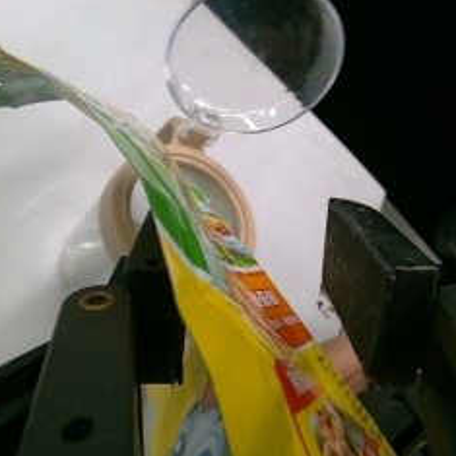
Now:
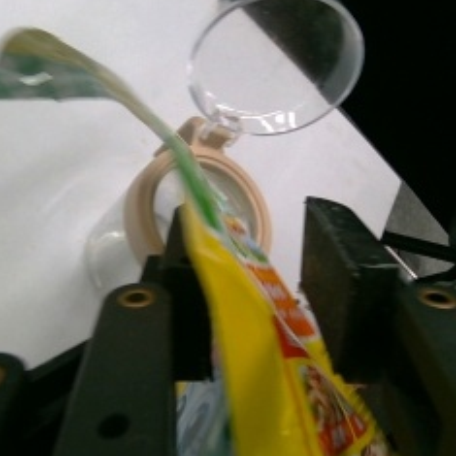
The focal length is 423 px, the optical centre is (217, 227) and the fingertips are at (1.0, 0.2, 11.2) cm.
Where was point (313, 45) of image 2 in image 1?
[292, 40]
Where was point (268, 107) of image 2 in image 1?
[249, 105]
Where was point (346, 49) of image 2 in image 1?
[326, 42]
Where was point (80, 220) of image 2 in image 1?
[56, 227]
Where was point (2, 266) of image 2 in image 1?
out of view
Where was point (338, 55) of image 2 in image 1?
[319, 49]
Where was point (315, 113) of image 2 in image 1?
[298, 109]
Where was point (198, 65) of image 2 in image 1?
[174, 59]
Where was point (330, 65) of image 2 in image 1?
[311, 59]
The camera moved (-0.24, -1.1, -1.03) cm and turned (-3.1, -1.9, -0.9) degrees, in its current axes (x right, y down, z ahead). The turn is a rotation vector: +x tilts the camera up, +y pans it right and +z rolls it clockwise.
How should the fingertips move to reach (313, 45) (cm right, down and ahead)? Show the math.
Same point in image 1: (292, 40)
Lens distortion: small
Corrected for the turn = (292, 40) rotated by (3.1, 1.9, 0.9) degrees = (312, 12)
Parallax in y = 12 - 45 = -33 px
Pixels from centre = 12 - 227 = -215 px
Depth = (focal length · move down - pixels from centre · move ahead) / parallax = (423 · (-1.1) - (-215) · (-1.03)) / (-33) = (-465.3 - 221.45) / (-33) = -686.75 / (-33) = 20.8 cm
Right of the camera = (x - centre x) · depth / focal length = (313 - 217) · 20.8 / 423 = 4.7 cm
Down from the camera = (y - centre y) · depth / focal length = (45 - 227) · 20.8 / 423 = -8.9 cm
From the fingertips = (right, down, depth) - fingertips = (4.7, -8.9, 20.8) - (1.0, 0.2, 11.2) = (3.7, -9.1, 9.6) cm
Between the fingers? no
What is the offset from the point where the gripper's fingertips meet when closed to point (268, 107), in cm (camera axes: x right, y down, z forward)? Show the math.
Same point in image 1: (249, 105)
Lens distortion: small
Corrected for the turn = (249, 105) rotated by (3.1, 1.9, 0.9) degrees = (266, 80)
Parallax in y = 80 - 107 = -27 px
Pixels from centre = 80 - 227 = -147 px
Depth = (focal length · move down - pixels from centre · move ahead) / parallax = (423 · (-1.1) - (-147) · (-1.03)) / (-27) = (-465.3 - 151.41) / (-27) = -616.71 / (-27) = 22.8 cm
Right of the camera = (x - centre x) · depth / focal length = (268 - 217) · 22.8 / 423 = 2.7 cm
Down from the camera = (y - centre y) · depth / focal length = (107 - 227) · 22.8 / 423 = -6.5 cm
From the fingertips = (right, down, depth) - fingertips = (2.7, -6.5, 22.8) - (1.0, 0.2, 11.2) = (1.7, -6.7, 11.6) cm
Between the fingers? no
